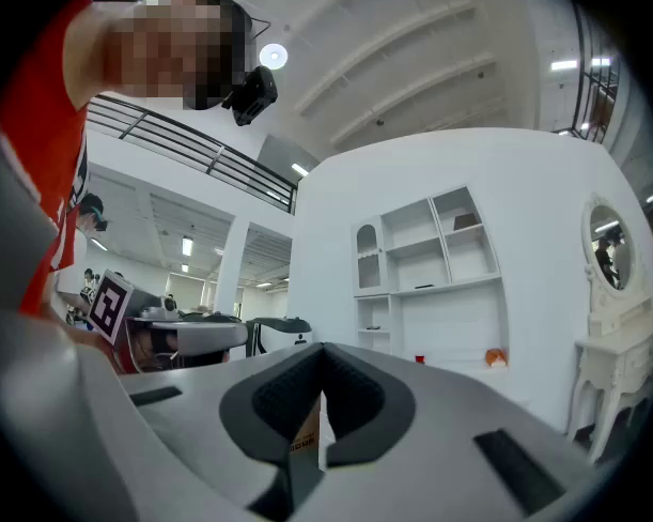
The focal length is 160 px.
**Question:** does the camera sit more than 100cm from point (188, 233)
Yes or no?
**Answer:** yes

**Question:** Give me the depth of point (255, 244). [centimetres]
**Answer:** 297.5cm

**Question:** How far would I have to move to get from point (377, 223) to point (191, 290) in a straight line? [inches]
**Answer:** 247.6in

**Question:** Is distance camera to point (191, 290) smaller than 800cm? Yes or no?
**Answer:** yes

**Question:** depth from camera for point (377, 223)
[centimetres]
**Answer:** 120.8cm

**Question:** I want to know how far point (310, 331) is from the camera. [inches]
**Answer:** 59.3in

